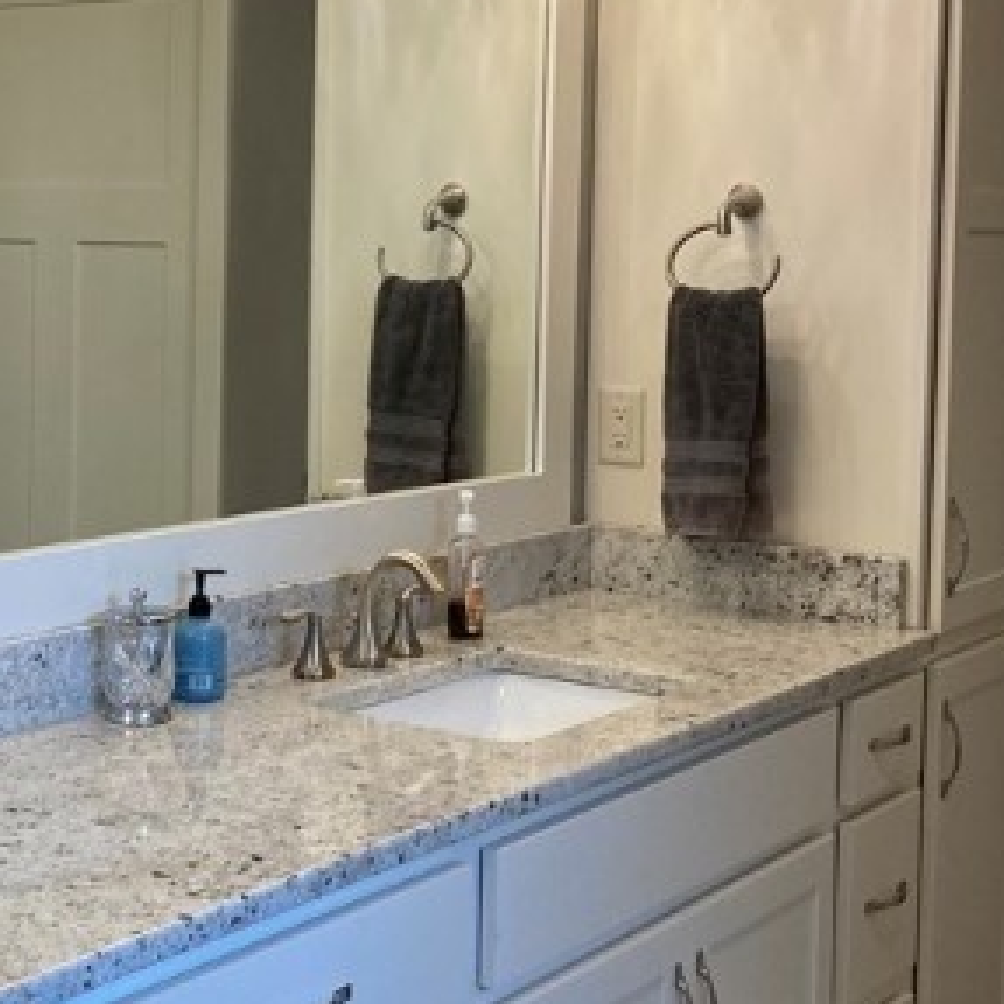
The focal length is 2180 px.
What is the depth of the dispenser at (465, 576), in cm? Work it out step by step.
Edge pixels: (465, 491), (465, 643)
Actual size ~ 21.0 cm
Apparent size = 643 - 491 = 152 px
Depth = focal length * actual size / apparent size = 2180 * 21.0 / 152 = 301.2 cm
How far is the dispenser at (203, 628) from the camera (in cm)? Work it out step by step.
Edge pixels: (203, 567), (200, 707)
Actual size ~ 16.6 cm
Apparent size = sqrt((203 - 200)**2 + (707 - 567)**2) = 140 px
Depth = focal length * actual size / apparent size = 2180 * 16.6 / 140 = 258.5 cm
